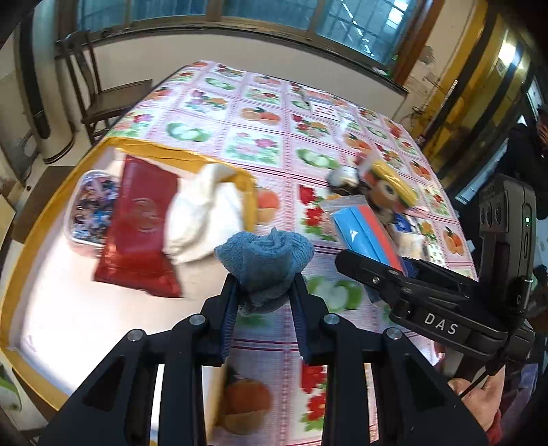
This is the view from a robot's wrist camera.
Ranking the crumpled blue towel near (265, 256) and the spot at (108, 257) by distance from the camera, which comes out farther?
the spot at (108, 257)
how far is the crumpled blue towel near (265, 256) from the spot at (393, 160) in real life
0.548 m
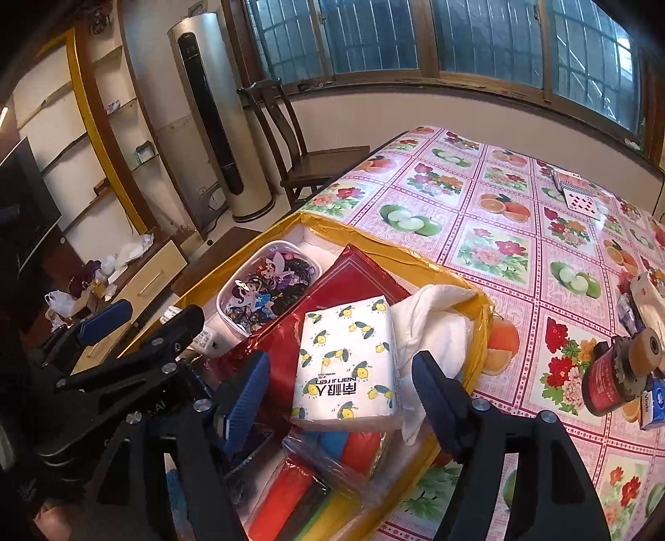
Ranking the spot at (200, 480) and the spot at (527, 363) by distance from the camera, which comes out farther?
the spot at (527, 363)
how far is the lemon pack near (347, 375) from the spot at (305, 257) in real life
0.146 m
